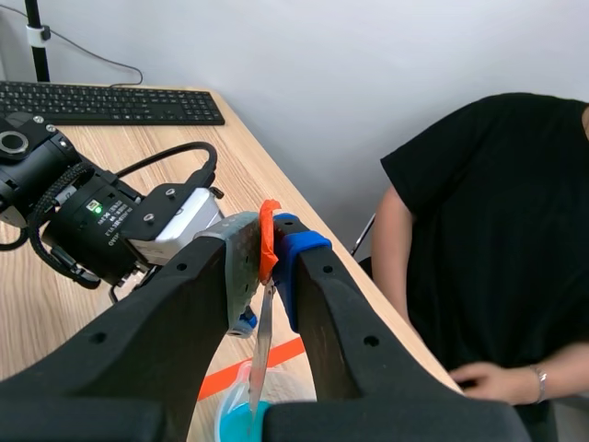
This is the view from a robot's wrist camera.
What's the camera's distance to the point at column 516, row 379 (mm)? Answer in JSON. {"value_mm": 632}
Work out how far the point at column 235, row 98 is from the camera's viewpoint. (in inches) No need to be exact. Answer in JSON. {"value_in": 35}
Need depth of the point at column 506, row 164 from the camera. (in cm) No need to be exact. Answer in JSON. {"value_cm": 60}
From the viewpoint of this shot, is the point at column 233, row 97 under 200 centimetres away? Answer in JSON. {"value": true}
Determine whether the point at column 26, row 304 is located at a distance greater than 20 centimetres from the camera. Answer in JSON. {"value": true}
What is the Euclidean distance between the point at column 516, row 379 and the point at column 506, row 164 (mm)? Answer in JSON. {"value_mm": 381}
